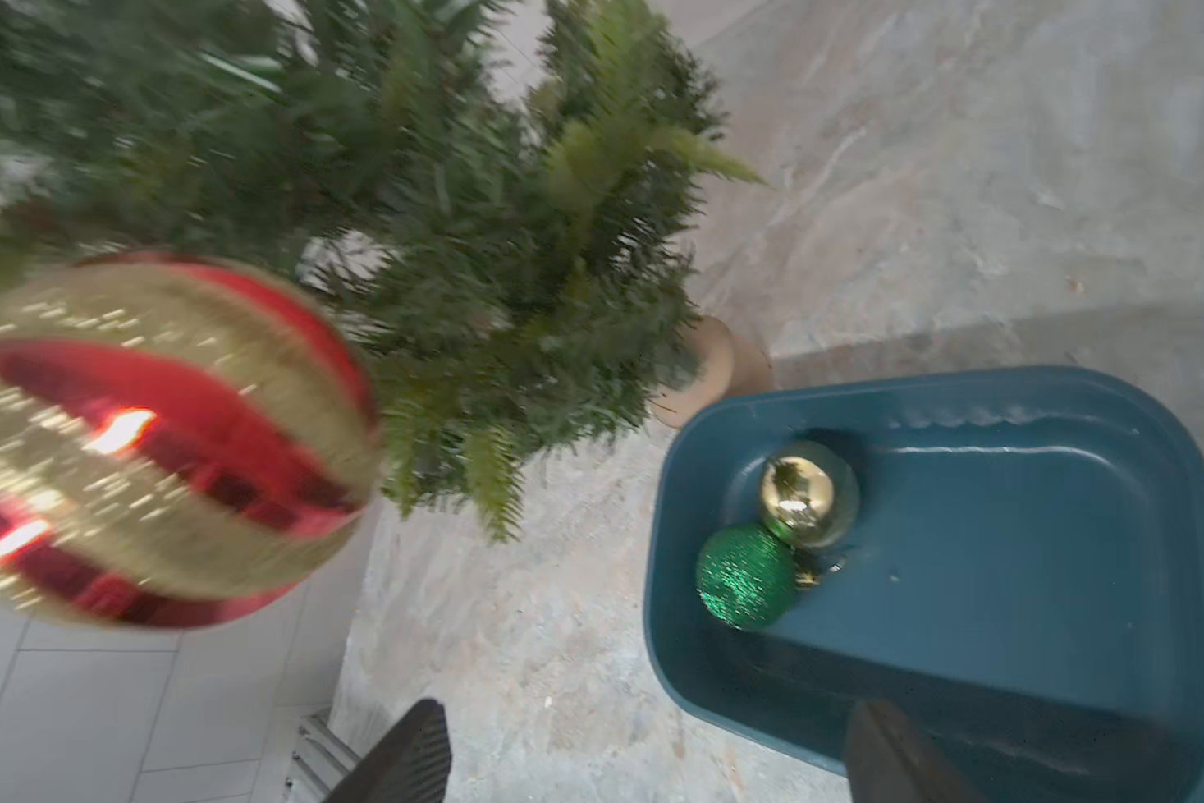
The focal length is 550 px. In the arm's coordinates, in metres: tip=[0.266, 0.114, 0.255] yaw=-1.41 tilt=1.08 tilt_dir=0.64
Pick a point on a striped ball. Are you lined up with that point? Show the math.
Striped ball: at (147, 421)
Where the gripper would land if it went straight down: (991, 694)
Offset right in the image ≈ -0.062 m
Offset up in the image ≈ 0.045 m
Image right, in the arm's axes = (cos(yaw), sin(yaw)) = (cos(-1.41), sin(-1.41)) = (0.160, -0.987)
Image up, in the arm's axes = (-sin(yaw), cos(yaw)) = (0.987, 0.160)
Move = offset right * image right + offset up * image up = -0.062 * (0.160, -0.987) + 0.045 * (0.987, 0.160) = (0.034, 0.068) m
Goal = tip + move = (0.266, 0.114) + (0.034, 0.068) = (0.300, 0.182) m
Length of the move = sqrt(0.034^2 + 0.068^2) = 0.076 m
Lined up (within 0.02 m)? 0.076 >= 0.02, so no
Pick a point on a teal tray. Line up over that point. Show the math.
Teal tray: at (1023, 606)
Where the gripper would land if it went straight down: (991, 694)
Offset right in the image ≈ 0.022 m
Offset up in the image ≈ 0.036 m
Image right, in the arm's axes = (cos(yaw), sin(yaw)) = (cos(-1.41), sin(-1.41)) = (0.160, -0.987)
Image up, in the arm's axes = (-sin(yaw), cos(yaw)) = (0.987, 0.160)
Move = offset right * image right + offset up * image up = 0.022 * (0.160, -0.987) + 0.036 * (0.987, 0.160) = (0.039, -0.016) m
Goal = tip + move = (0.266, 0.114) + (0.039, -0.016) = (0.305, 0.098) m
Length of the move = sqrt(0.039^2 + (-0.016)^2) = 0.042 m
Lined up before the move (within 0.02 m)? 0.042 >= 0.02, so no
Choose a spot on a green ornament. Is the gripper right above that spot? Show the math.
Green ornament: at (743, 561)
Where the gripper would land if it went straight down: (991, 694)
Offset right in the image ≈ -0.098 m
Offset up in the image ≈ 0.062 m
Image right, in the arm's axes = (cos(yaw), sin(yaw)) = (cos(-1.41), sin(-1.41)) = (0.160, -0.987)
Image up, in the arm's axes = (-sin(yaw), cos(yaw)) = (0.987, 0.160)
Move = offset right * image right + offset up * image up = -0.098 * (0.160, -0.987) + 0.062 * (0.987, 0.160) = (0.046, 0.107) m
Goal = tip + move = (0.266, 0.114) + (0.046, 0.107) = (0.312, 0.221) m
Length of the move = sqrt(0.046^2 + 0.107^2) = 0.116 m
Lined up (within 0.02 m)? 0.116 >= 0.02, so no
